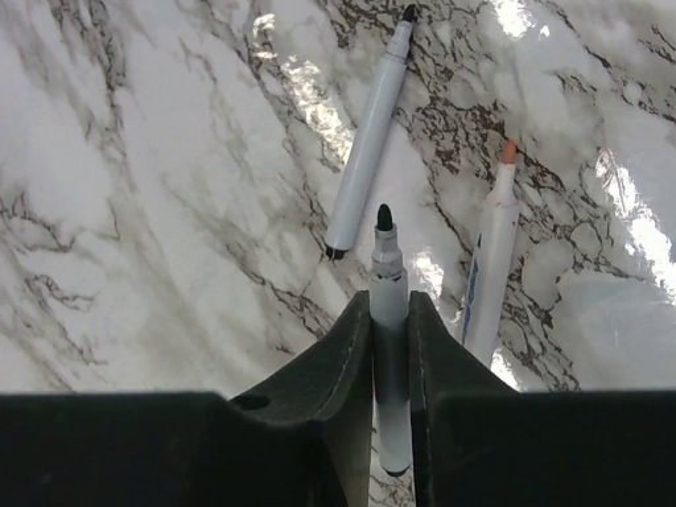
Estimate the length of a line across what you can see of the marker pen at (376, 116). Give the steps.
Physical size ~ 9.1 cm
Opposite edges: (333, 257), (411, 5)
Apparent size = sqrt((411 - 333)**2 + (257 - 5)**2) = 264 px
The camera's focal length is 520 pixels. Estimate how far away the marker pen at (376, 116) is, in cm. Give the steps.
Depth = focal length * physical size / apparent size = 520 * 9.1 / 264 = 17.9 cm
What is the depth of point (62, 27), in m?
0.191
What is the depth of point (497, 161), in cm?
17.1
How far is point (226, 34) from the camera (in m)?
0.178
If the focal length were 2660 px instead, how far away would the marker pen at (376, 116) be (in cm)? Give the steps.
Depth = focal length * physical size / apparent size = 2660 * 9.1 / 264 = 91.7 cm
